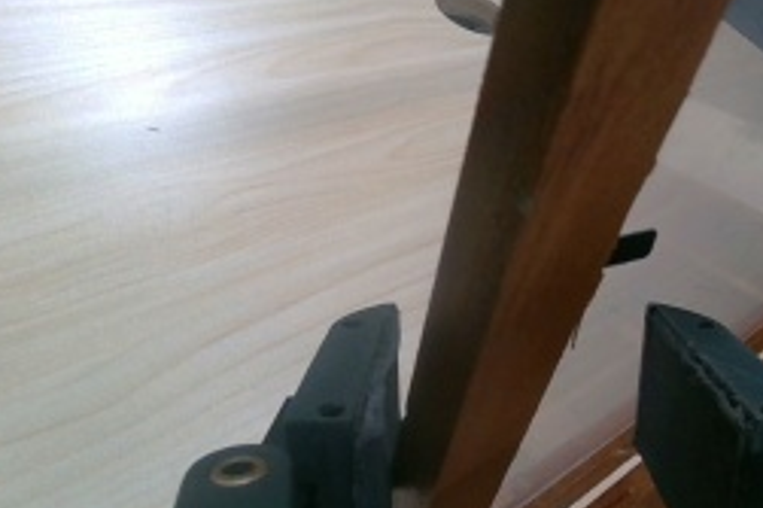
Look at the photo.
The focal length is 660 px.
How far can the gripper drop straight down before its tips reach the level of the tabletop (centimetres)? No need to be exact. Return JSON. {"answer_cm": 11}
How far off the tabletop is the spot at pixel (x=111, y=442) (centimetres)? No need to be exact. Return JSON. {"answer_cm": 0}
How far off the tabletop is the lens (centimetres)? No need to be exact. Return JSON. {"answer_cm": 19}
